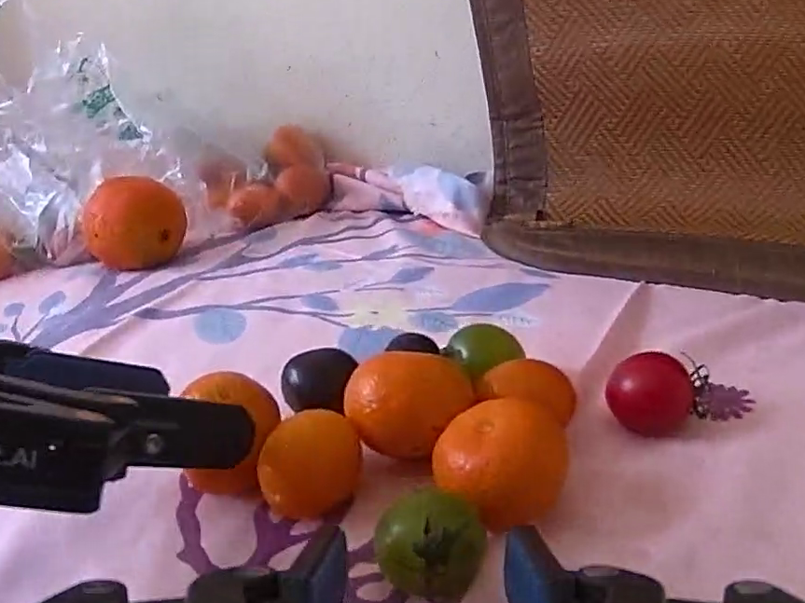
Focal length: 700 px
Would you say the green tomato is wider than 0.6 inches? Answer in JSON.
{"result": true}

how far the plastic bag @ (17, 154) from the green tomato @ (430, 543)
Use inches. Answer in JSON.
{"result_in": 19.1}

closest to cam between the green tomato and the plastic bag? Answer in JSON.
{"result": "green tomato"}

